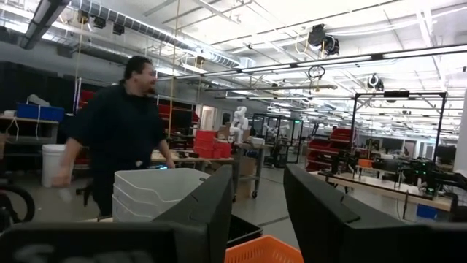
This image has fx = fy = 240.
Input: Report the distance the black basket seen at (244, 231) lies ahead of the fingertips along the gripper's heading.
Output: 25.5 centimeters.
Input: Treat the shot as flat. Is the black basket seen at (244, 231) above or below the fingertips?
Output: Below.
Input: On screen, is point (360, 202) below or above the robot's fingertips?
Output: Below.
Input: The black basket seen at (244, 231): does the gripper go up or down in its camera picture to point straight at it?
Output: Down.
